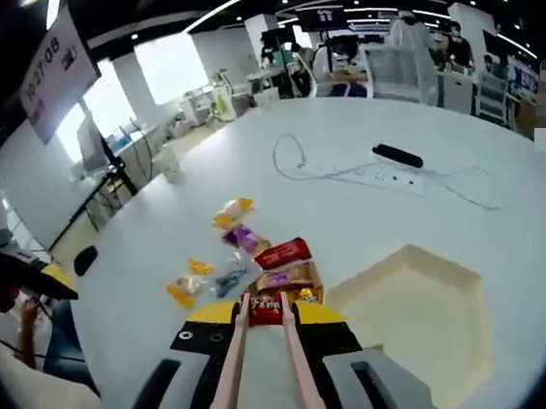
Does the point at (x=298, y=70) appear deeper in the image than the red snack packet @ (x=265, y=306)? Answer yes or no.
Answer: Yes.
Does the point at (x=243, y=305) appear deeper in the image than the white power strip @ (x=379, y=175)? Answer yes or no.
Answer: No.
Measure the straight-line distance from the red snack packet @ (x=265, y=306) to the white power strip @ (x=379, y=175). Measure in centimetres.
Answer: 33.4 centimetres.
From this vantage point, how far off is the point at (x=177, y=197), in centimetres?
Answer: 48.0 centimetres.
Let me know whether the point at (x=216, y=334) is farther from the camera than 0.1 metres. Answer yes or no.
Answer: No.
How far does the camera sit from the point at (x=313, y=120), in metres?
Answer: 0.635 metres.
